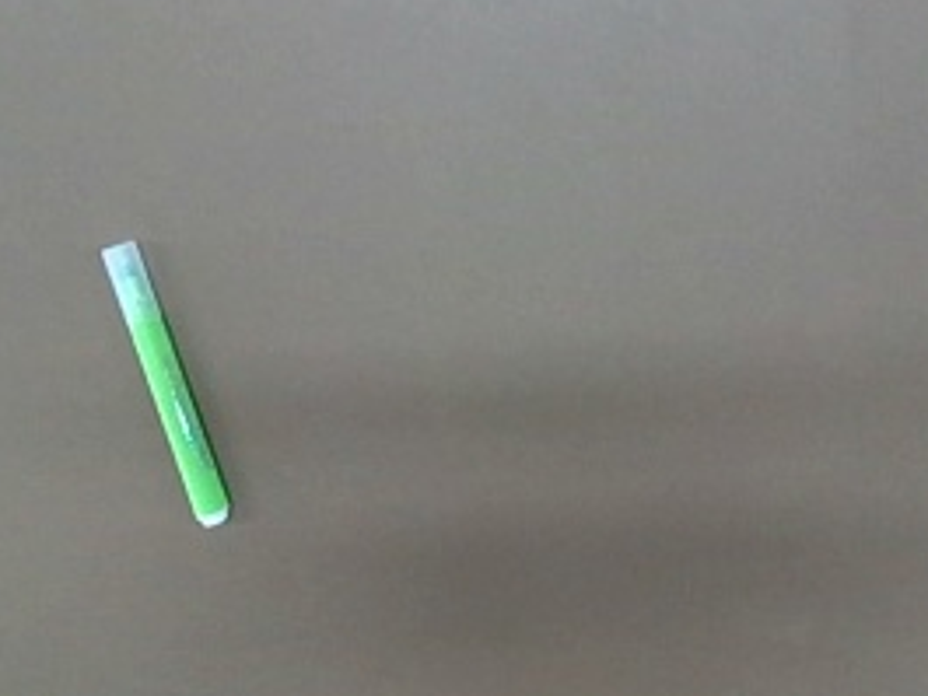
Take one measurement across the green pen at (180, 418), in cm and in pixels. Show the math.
Actual size: about 13.0 cm
Endpoints: (119, 246), (218, 523)
Apparent size = sqrt((218 - 119)^2 + (523 - 246)^2) = 294 px
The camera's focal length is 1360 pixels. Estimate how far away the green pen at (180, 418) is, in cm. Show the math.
Depth = focal length * actual size / apparent size = 1360 * 13.0 / 294 = 60.1 cm
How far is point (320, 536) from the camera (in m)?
0.610
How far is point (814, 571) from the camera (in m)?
0.601
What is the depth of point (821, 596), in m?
0.603
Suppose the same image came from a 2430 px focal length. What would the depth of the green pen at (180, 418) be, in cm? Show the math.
Depth = focal length * actual size / apparent size = 2430 * 13.0 / 294 = 107.4 cm
